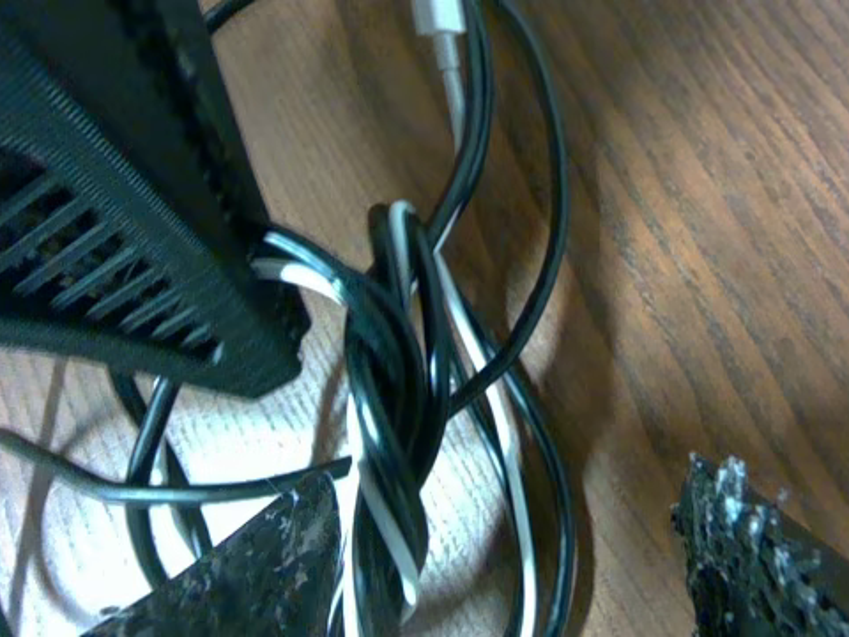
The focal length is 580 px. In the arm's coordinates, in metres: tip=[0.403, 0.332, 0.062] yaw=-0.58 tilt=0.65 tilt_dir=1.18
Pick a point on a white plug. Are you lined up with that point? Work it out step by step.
White plug: pixel (439, 36)
Going straight down, the gripper lands at: (528, 491)
Gap right in the image ≈ -0.027 m
Gap up in the image ≈ 0.139 m
Image right, in the arm's axes = (cos(yaw), sin(yaw)) = (cos(-0.58), sin(-0.58)) = (0.836, -0.548)
Image up, in the arm's axes = (-sin(yaw), cos(yaw)) = (0.548, 0.836)
Move = gap right · image right + gap up · image up = -0.027 · (0.836, -0.548) + 0.139 · (0.548, 0.836) = (0.054, 0.131) m
New position = tip + move = (0.403, 0.332) + (0.054, 0.131) = (0.457, 0.463) m
Length of the move = √(0.054² + 0.131²) = 0.142 m
Lined up (within 0.02 m)? 0.142 ≥ 0.02, so no
